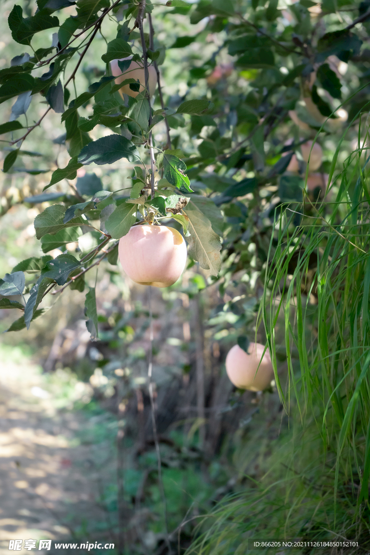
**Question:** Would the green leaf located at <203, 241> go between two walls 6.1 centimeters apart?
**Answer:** Yes.

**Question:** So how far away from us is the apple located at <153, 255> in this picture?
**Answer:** Approx. 58.2 centimeters.

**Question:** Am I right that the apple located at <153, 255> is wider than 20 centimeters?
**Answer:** No.

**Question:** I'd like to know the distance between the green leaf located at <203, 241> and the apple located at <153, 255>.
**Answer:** Approx. 7.8 centimeters.

